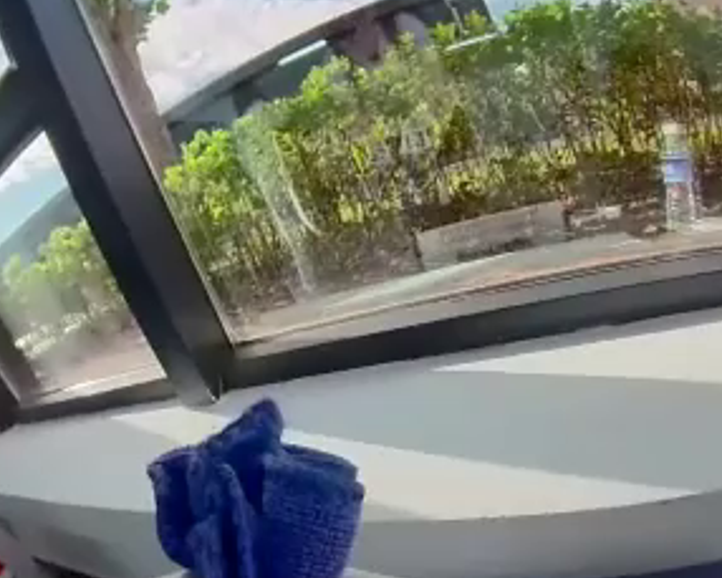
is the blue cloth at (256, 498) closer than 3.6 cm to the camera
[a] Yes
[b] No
b

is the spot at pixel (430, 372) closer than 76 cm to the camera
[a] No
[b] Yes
b

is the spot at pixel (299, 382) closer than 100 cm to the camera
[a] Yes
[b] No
a

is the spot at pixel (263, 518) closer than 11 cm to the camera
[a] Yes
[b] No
a

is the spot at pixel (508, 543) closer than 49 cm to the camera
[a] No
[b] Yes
b

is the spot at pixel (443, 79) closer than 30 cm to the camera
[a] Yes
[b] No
b

